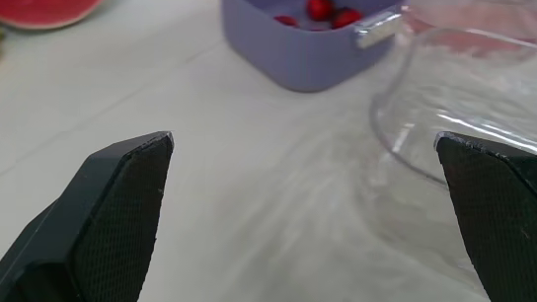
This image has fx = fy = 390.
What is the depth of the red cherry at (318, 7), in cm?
40.3
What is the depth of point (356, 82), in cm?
33.7
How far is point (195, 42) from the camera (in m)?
0.381
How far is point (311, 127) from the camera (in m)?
0.293
